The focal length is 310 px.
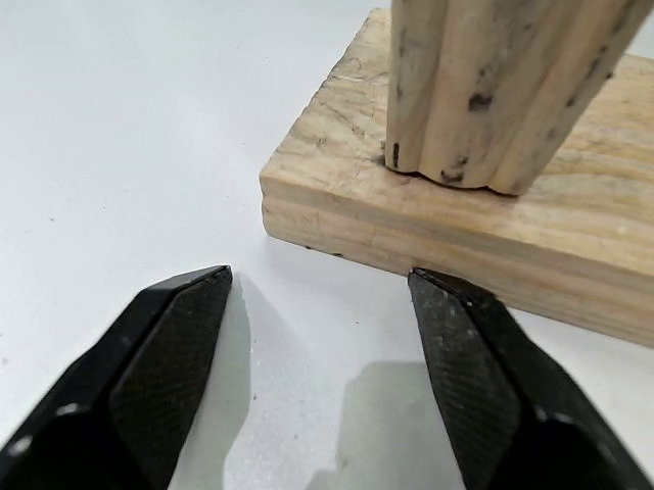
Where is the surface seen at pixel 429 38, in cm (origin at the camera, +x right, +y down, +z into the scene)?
(2.0, -4.3, 6.0)

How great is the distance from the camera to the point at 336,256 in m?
0.110

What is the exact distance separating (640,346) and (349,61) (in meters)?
0.141

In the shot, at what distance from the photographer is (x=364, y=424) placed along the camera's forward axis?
82mm

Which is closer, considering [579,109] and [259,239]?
[579,109]

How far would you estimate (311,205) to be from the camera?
9.4 centimetres

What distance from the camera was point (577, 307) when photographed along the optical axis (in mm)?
90

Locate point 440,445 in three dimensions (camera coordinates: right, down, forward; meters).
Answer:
(0.029, 0.047, 0.079)

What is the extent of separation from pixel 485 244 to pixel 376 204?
0.031 m

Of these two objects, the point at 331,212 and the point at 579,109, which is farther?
the point at 331,212

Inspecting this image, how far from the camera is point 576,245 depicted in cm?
7.7

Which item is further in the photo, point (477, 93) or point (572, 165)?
point (572, 165)

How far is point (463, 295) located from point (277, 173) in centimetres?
6.1

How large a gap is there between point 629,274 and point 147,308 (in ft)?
0.367

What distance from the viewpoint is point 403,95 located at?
0.071 meters

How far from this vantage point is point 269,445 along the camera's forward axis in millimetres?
79

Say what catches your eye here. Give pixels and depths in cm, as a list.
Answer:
- leg [480, 82]: 6.2 cm

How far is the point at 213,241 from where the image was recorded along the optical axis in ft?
0.367
